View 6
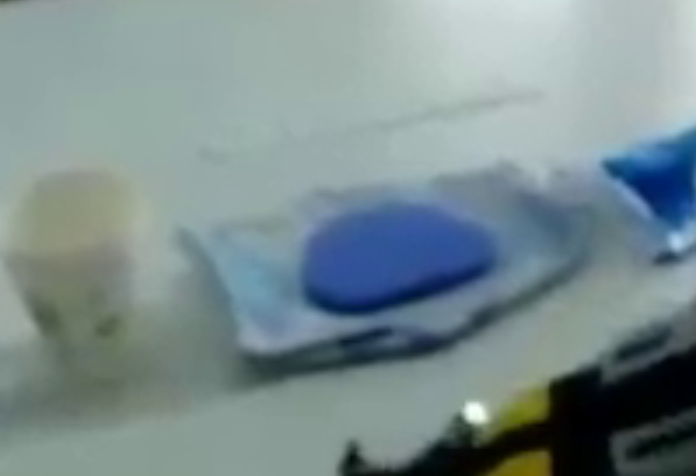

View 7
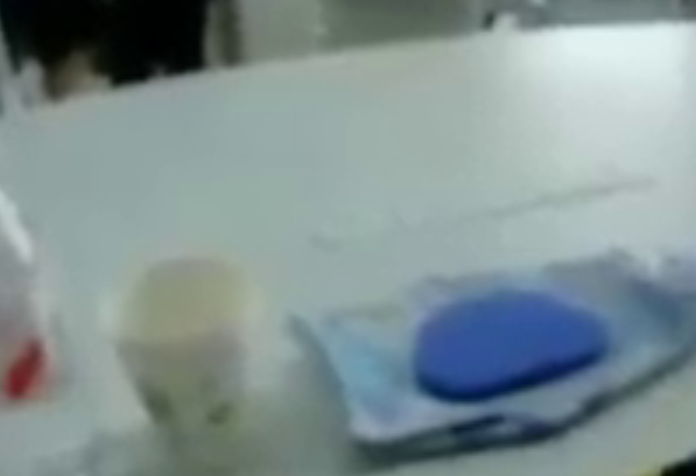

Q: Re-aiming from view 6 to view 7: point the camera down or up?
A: up
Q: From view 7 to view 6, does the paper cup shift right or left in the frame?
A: left
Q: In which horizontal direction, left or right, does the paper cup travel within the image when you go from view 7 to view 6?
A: left
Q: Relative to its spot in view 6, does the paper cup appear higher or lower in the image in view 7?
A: lower
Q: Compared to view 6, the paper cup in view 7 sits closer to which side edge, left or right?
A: right
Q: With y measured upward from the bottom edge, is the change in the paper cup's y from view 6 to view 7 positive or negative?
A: negative
